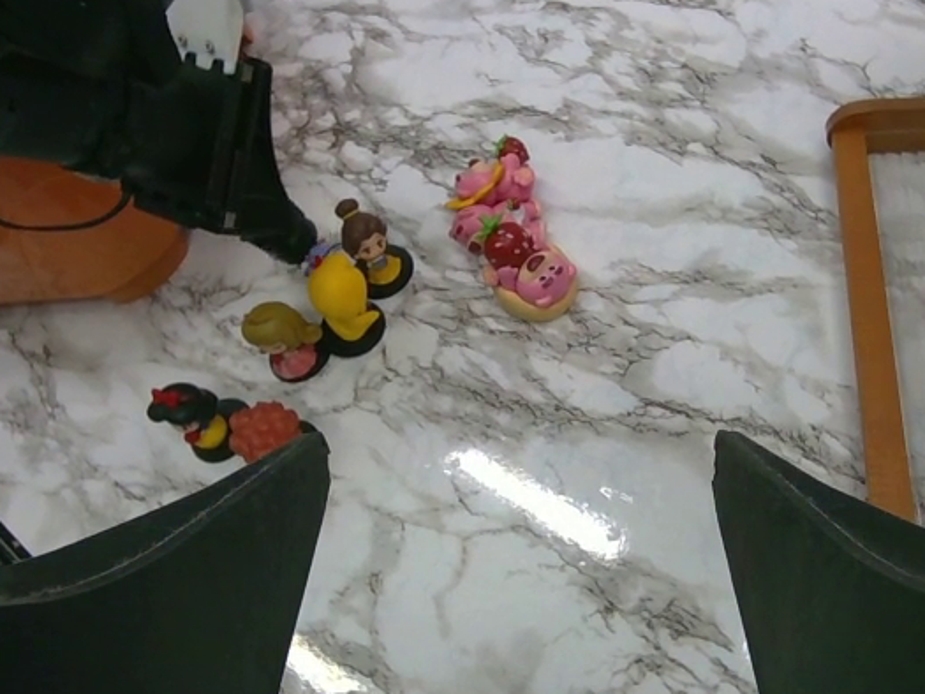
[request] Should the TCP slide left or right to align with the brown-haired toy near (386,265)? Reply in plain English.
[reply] For alignment with the brown-haired toy near (386,265), the direction of travel is left.
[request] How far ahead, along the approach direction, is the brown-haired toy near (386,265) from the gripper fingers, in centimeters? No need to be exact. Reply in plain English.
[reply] Looking down the gripper's axis, the fingertips are behind the brown-haired toy near (386,265) by 28 centimeters.
